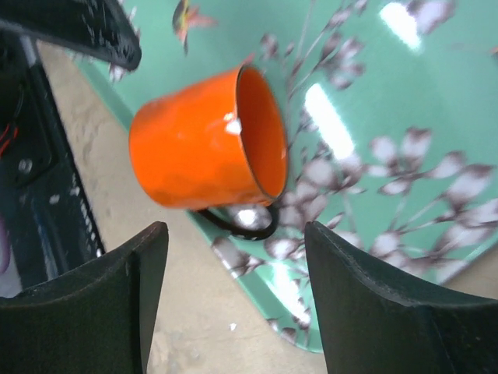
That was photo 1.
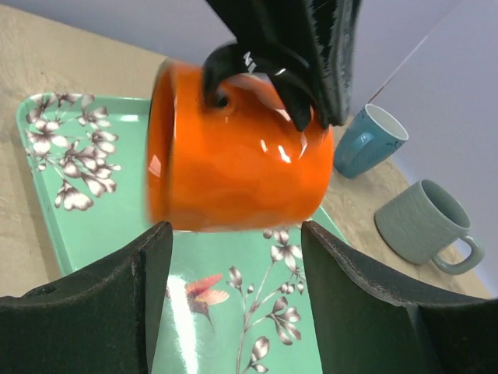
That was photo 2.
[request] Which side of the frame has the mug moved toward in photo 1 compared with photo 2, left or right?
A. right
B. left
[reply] B
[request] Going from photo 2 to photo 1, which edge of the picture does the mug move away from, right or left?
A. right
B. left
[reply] A
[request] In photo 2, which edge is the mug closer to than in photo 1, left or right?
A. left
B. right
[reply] B
